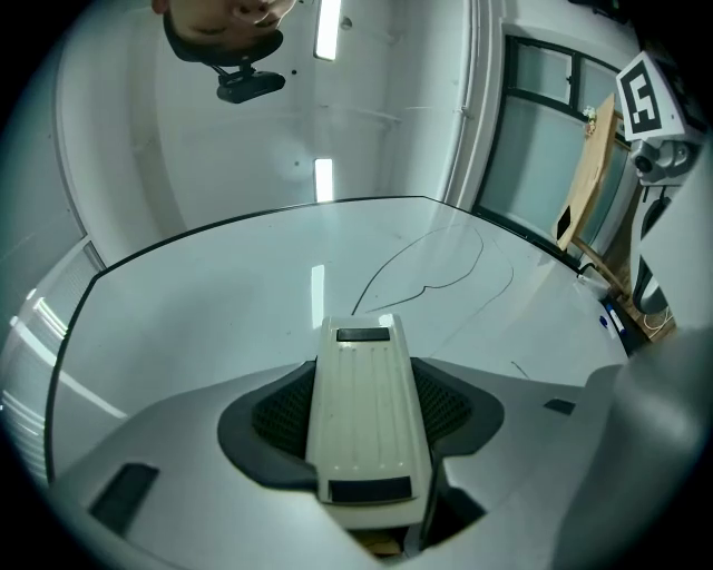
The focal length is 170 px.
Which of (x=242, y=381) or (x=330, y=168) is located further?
(x=330, y=168)

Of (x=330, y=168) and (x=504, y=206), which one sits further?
(x=504, y=206)

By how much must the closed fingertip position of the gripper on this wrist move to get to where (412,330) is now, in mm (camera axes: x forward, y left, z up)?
(34, -40, 10)

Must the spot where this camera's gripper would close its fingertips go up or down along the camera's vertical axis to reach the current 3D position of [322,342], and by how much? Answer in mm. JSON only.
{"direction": "up", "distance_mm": 19}

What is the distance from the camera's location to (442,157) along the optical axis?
59.89 inches

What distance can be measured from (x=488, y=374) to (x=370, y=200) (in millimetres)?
547

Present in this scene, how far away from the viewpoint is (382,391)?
72 millimetres

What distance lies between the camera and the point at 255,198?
62.84 inches

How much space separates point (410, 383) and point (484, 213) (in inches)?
113.40

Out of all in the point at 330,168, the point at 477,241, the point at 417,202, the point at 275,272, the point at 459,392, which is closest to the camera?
the point at 459,392

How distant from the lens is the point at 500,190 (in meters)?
1.72

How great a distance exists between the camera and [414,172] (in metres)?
2.07

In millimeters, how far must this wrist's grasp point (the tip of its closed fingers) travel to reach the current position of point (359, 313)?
50

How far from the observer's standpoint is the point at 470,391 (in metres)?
0.05

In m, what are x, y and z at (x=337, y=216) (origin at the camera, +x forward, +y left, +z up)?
(0.360, 0.050, 0.148)

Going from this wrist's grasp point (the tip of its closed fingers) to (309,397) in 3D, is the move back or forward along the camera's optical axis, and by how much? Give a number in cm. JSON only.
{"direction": "back", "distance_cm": 3.8}

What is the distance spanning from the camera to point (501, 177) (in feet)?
5.33

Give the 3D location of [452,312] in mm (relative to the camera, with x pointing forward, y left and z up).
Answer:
(167, -102, -33)

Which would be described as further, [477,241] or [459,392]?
[477,241]

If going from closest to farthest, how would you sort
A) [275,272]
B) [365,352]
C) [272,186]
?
1. [365,352]
2. [275,272]
3. [272,186]

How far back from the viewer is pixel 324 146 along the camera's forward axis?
1694mm

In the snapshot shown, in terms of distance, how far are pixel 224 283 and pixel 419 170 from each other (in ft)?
8.56

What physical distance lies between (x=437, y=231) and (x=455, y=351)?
0.32 metres

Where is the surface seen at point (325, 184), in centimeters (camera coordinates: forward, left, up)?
(152.2, 33.3, 98.3)

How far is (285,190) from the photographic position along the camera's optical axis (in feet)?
5.81

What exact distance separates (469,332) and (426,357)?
0.06 meters

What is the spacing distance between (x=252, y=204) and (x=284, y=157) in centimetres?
64.2
